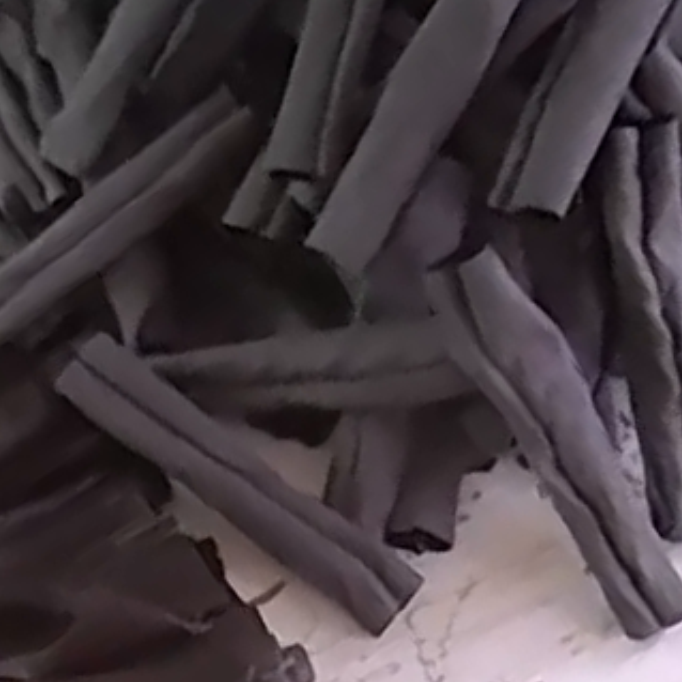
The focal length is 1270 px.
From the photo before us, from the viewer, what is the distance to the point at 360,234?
56.0 cm

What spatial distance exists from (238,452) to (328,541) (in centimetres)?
5.9

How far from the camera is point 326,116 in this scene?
1.883ft

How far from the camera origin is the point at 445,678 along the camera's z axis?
0.56 meters

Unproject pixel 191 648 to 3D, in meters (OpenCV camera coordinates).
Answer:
(-0.059, 0.122, 0.491)

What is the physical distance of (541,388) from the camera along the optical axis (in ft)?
1.82

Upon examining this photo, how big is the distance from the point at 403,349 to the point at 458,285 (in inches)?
1.53

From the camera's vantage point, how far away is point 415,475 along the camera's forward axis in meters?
0.59

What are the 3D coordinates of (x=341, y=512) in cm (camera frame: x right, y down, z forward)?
(0.0, 8.0, 58.6)

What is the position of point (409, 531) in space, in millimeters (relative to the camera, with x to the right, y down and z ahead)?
(31, 88, 583)

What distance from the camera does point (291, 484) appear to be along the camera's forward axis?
0.58 meters

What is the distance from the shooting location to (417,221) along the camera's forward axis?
1.893 feet

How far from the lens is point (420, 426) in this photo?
59.0 centimetres

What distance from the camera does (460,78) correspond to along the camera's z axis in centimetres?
54.8
